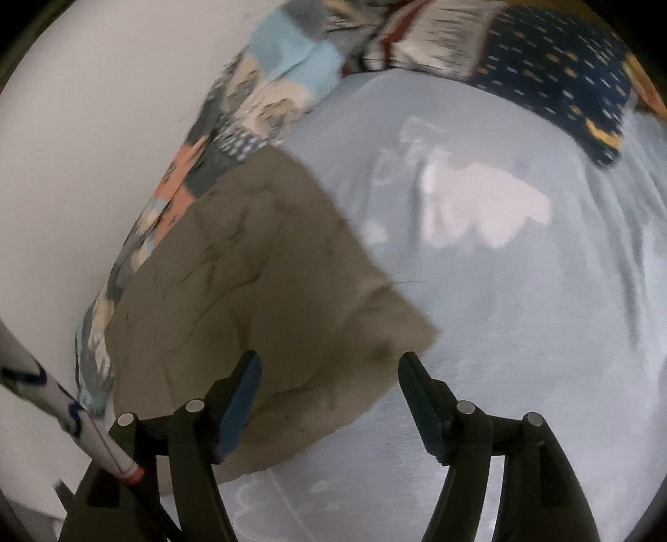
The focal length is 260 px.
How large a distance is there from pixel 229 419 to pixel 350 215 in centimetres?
24.8

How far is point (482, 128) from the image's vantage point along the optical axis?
22.0 centimetres

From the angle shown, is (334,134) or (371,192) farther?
(334,134)

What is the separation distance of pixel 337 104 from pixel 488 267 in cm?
44.4

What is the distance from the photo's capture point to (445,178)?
22.0 centimetres

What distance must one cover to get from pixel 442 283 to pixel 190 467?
0.651 feet

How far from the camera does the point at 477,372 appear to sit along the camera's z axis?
0.15m

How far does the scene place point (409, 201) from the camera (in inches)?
9.31

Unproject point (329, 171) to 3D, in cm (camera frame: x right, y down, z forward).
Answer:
(0.1, -16.3, 33.8)

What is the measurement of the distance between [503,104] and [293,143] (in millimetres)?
378

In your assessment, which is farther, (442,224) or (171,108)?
(171,108)

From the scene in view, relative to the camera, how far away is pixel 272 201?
23.0 centimetres

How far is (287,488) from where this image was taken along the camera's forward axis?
0.19 meters

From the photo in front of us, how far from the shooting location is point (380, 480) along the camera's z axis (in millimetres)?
154

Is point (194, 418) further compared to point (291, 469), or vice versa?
point (291, 469)

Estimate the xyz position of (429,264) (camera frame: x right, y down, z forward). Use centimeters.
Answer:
(8.4, -2.0, 20.4)

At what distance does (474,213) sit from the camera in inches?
7.59

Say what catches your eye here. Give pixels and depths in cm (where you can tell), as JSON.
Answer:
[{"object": "jacket", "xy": [250, 283]}, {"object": "sheet", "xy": [521, 312], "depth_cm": 14.5}]
